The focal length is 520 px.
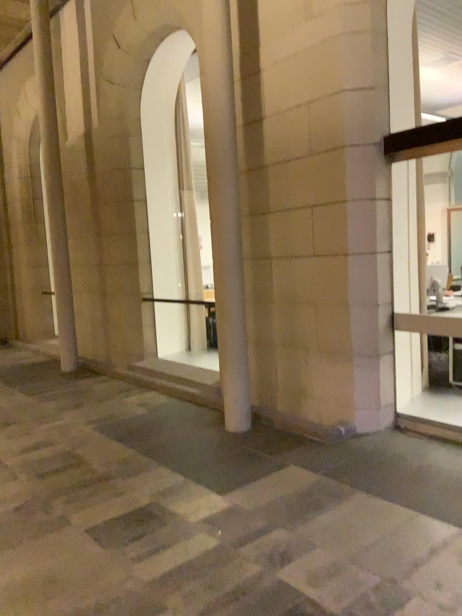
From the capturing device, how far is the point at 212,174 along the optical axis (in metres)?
4.03

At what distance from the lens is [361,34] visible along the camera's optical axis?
3.68 m

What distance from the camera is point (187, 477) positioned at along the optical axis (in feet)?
11.0

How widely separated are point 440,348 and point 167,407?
2.51 meters

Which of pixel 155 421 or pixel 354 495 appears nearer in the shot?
pixel 354 495

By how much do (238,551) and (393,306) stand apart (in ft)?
7.70

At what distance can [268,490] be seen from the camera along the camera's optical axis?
10.3 feet

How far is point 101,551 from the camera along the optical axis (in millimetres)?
2568

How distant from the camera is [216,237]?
4.10m

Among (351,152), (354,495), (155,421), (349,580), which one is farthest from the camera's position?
(155,421)

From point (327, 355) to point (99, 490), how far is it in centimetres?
196

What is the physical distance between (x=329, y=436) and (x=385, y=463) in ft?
1.97

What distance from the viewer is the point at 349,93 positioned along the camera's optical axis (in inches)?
147

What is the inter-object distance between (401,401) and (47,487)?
267 cm

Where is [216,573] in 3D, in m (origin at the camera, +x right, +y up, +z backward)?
(-0.06, -1.18, -2.35)

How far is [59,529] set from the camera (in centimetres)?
280

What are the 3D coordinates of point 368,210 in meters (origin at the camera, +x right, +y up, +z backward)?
(1.02, 0.72, -3.86)

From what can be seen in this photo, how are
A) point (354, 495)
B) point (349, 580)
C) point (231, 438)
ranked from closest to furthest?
1. point (349, 580)
2. point (354, 495)
3. point (231, 438)

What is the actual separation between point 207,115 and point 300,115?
73 cm

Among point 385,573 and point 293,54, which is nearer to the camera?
point 385,573

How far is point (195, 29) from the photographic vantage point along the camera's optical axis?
4.04 metres

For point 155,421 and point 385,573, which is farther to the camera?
point 155,421

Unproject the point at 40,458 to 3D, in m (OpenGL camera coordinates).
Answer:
(-1.40, -1.10, -3.84)
